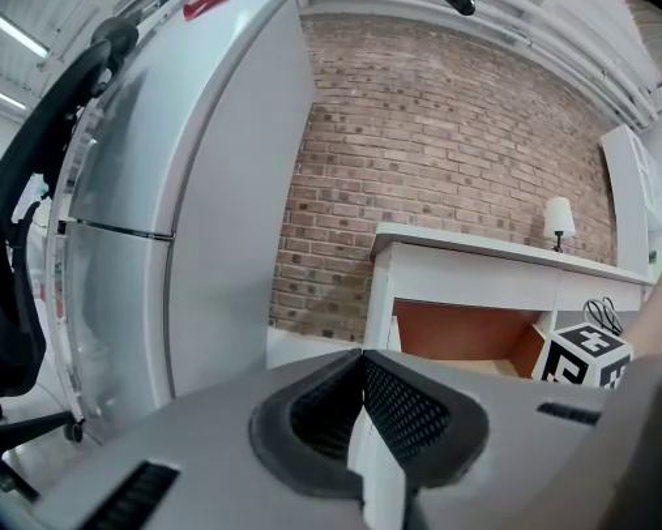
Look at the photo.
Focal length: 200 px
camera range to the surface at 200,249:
38 centimetres
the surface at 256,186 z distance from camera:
54 centimetres
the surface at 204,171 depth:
34 centimetres
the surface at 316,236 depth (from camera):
83 centimetres
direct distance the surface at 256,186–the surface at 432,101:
98 centimetres
